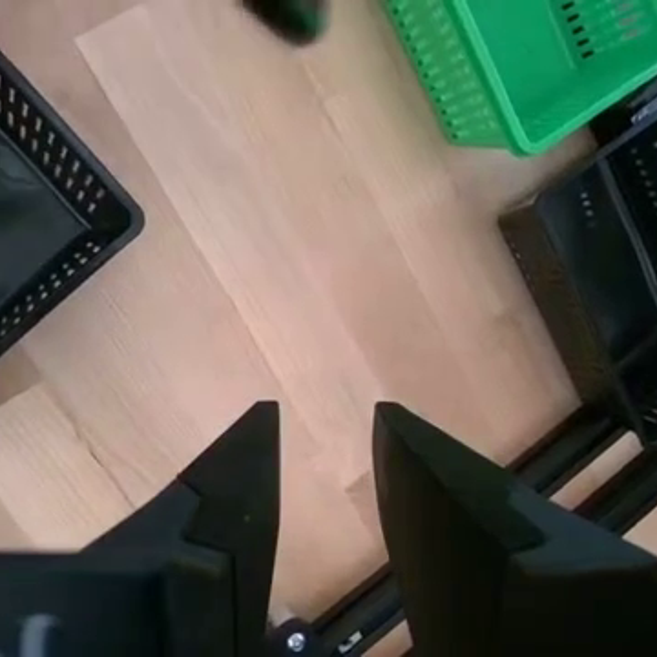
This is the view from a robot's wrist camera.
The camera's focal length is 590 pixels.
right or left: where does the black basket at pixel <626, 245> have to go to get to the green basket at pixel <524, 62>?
Left.

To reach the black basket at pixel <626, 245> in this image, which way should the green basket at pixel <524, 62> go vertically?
Down.

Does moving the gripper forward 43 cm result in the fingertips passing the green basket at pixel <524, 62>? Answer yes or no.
Yes.

